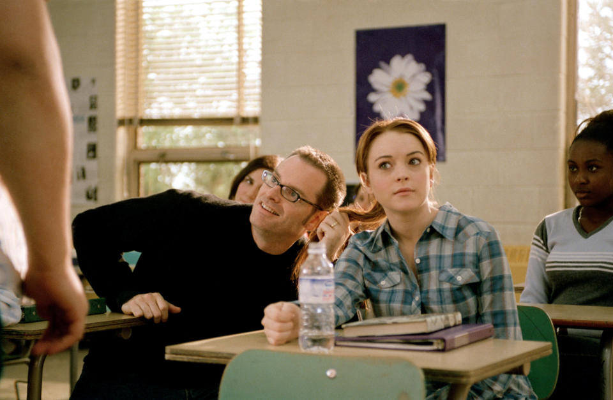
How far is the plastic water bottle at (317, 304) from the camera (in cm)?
137.8
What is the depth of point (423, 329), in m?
1.325
